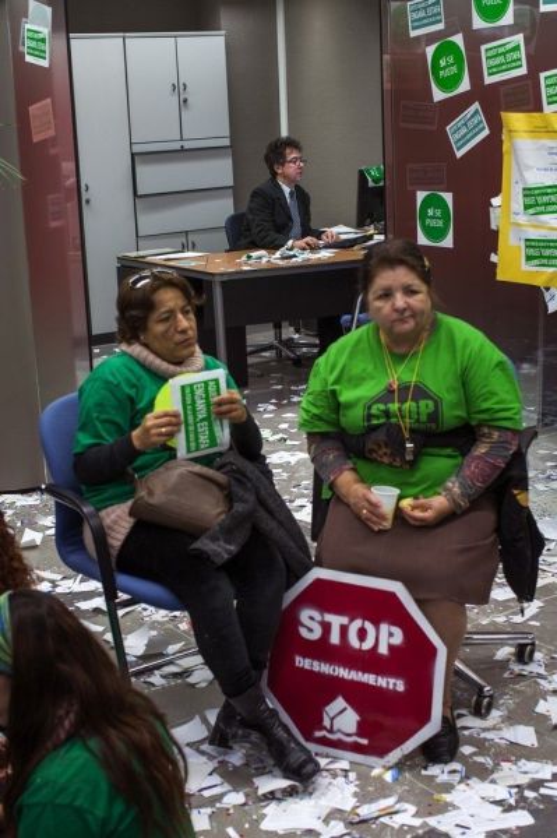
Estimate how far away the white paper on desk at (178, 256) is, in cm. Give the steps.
Edge pixels: (148, 257), (208, 254)
True size ≈ 39.0 cm
Apparent size = √((208 − 148)² + (257 − 254)²) = 60 px
Focal length ≈ 1230 px
Distance = focal length × true size / apparent size = 1230 × 39.0 / 60 = 799.5 cm
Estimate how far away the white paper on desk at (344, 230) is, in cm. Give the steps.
Edge pixels: (333, 227), (360, 234)
True size ≈ 19.1 cm
Apparent size = √((360 − 333)² + (234 − 227)²) = 28 px
Distance = focal length × true size / apparent size = 1230 × 19.1 / 28 = 839.0 cm
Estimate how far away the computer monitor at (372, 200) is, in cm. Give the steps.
Edge pixels: (371, 166), (371, 226)
True size ≈ 40.8 cm
Apparent size = 226 − 166 = 60 px
Distance = focal length × true size / apparent size = 1230 × 40.8 / 60 = 836.4 cm
